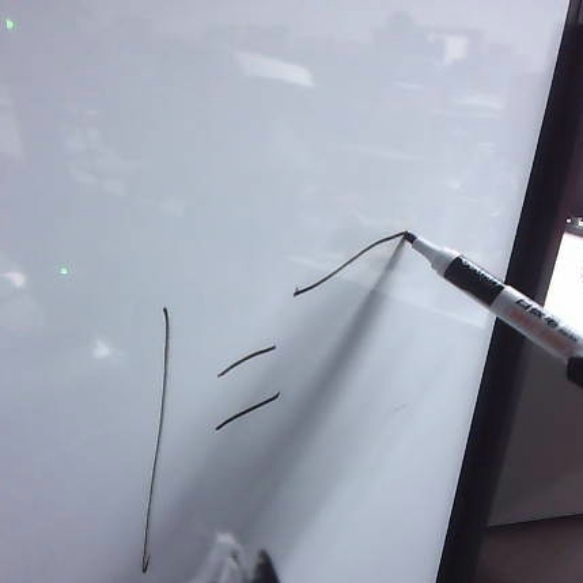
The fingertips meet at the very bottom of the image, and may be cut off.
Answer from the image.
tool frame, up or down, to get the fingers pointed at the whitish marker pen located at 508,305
down
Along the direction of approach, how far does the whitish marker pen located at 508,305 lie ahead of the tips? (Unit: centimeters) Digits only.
19.3
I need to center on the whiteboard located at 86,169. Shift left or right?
left
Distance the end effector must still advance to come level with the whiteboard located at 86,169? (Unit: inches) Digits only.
5.2
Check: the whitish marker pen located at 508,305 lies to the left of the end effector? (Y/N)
N
